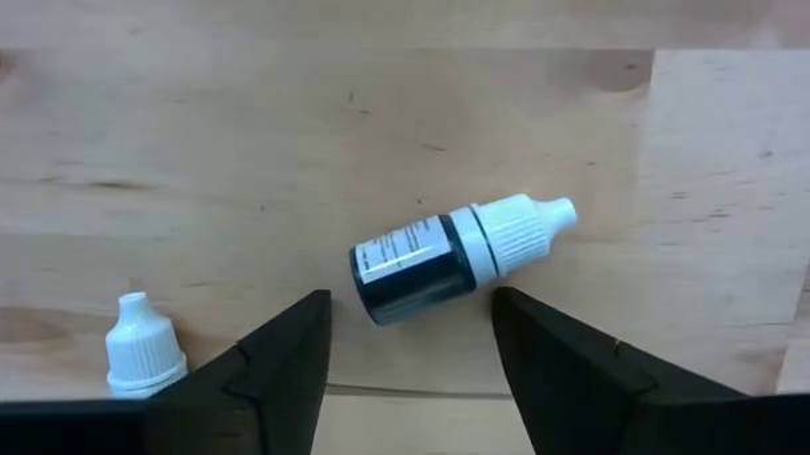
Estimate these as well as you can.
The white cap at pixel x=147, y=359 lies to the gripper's left.
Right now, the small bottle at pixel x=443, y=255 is 1.1 in from the gripper tips.
